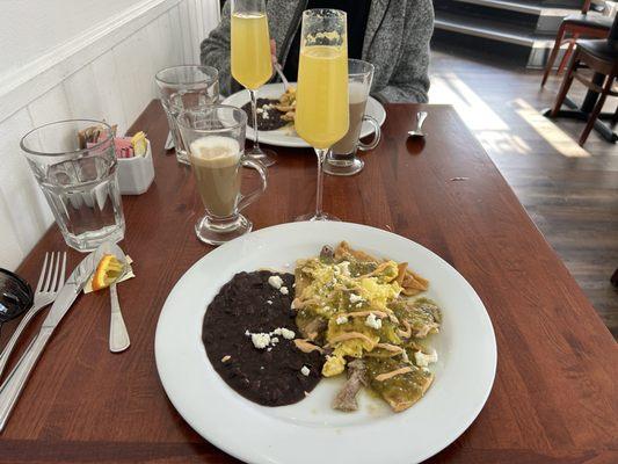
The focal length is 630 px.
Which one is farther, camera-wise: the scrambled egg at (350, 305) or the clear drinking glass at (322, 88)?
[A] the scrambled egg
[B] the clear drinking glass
[B]
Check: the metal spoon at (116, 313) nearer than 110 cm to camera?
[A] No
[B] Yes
[B]
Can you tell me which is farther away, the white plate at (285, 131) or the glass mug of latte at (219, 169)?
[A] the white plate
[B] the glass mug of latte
[A]
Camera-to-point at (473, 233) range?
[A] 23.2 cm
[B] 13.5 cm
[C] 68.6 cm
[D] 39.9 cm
[C]
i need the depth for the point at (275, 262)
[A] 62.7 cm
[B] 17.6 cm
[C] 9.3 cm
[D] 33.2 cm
[A]
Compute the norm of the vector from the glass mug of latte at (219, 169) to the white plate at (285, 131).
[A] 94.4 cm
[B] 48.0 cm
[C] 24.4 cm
[C]
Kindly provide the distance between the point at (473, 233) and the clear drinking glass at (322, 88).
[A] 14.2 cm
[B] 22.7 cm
[B]
